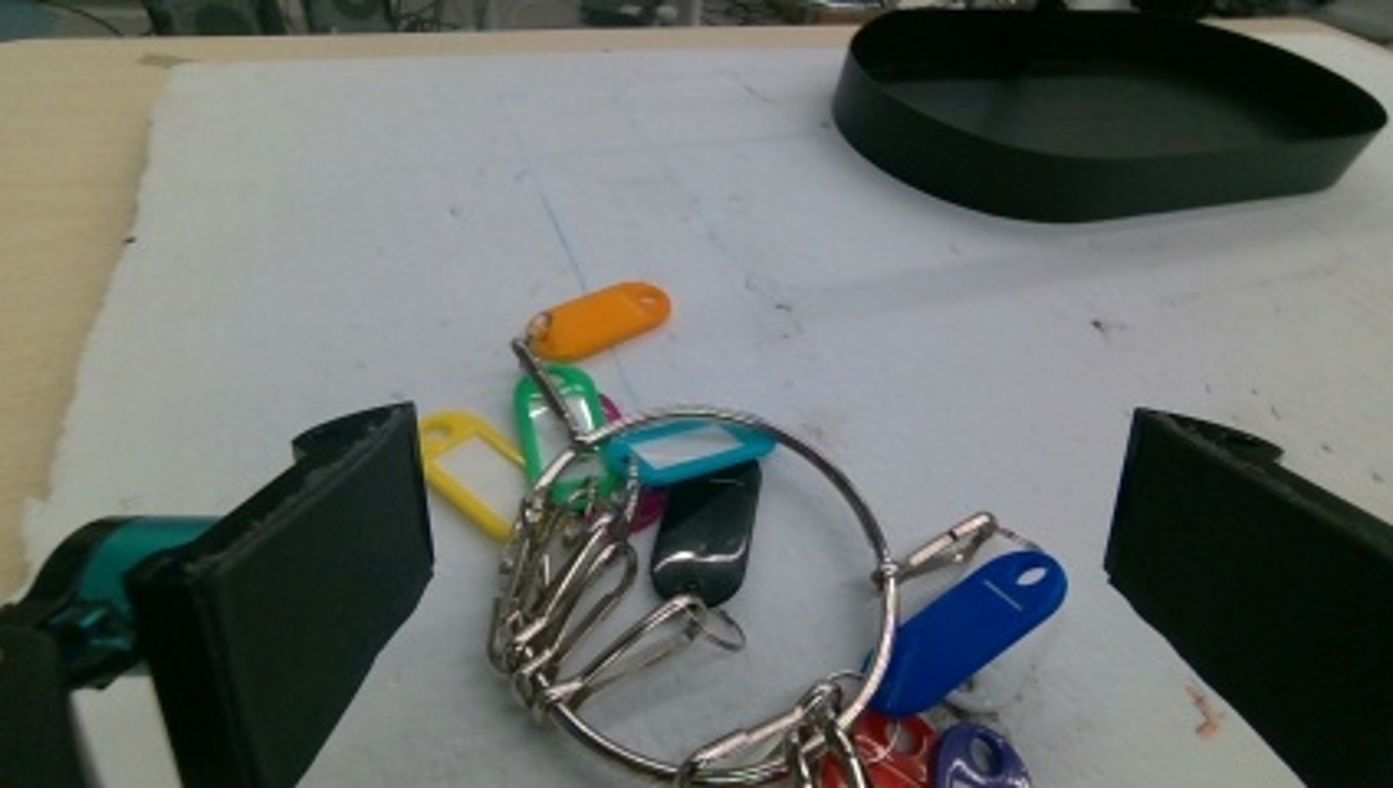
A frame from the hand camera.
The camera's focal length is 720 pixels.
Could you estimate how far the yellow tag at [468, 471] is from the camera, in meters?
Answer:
0.173m.
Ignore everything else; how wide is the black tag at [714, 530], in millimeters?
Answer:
21mm.
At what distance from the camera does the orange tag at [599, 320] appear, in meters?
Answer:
0.213m.
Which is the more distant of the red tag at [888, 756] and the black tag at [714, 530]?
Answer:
The black tag.
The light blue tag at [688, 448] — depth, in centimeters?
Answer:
17.9cm.
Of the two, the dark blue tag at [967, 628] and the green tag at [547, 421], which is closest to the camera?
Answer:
The dark blue tag.
